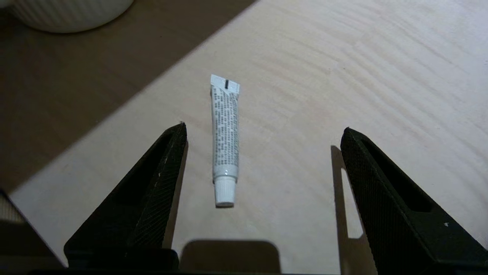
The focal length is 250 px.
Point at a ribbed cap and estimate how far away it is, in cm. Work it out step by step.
Position in the image: (225, 191)
Edges: (225, 176), (225, 207)
Span in the image = 207 - 176 = 31 px
Physical span ≈ 1.4 cm
Distance from the camera = focal length × physical span / span in the image = 250 × 1.4 / 31 = 11.3 cm
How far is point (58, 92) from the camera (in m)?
0.14
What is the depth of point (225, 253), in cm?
11.0
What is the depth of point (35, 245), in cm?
11.1
